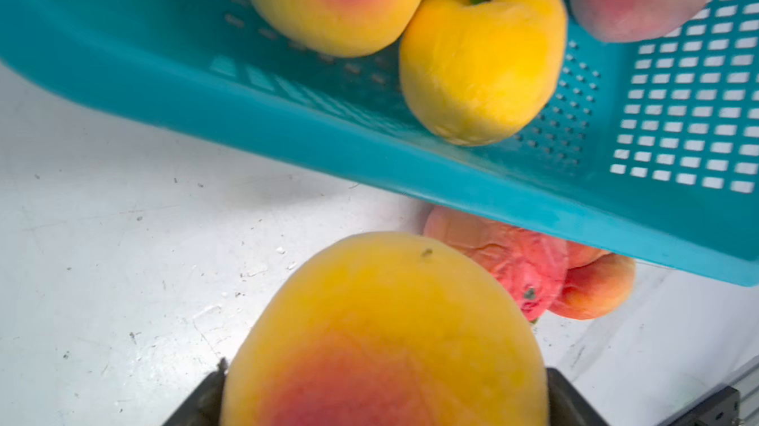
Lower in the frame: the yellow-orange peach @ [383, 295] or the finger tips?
the finger tips
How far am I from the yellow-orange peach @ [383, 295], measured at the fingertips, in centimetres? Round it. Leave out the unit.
3
